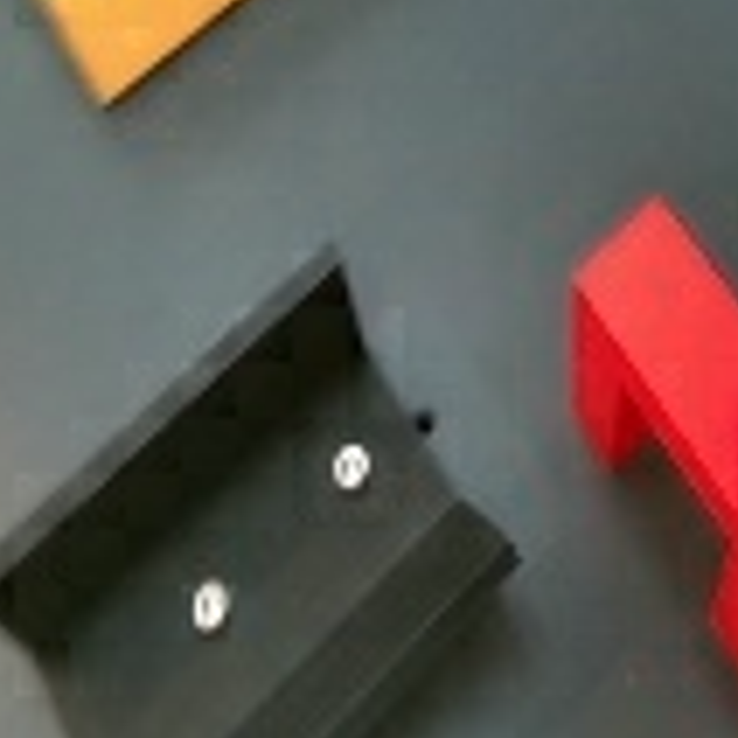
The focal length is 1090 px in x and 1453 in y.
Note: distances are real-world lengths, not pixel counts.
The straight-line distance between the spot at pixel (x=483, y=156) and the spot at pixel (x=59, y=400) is 15.5 cm.
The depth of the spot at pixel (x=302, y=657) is 32.6 cm.
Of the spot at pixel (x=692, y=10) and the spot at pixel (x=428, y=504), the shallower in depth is the spot at pixel (x=428, y=504).
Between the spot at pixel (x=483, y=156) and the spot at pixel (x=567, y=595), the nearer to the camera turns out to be the spot at pixel (x=567, y=595).
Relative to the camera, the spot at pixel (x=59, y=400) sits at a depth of 37.3 cm.
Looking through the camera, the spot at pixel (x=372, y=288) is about 36.9 cm away.
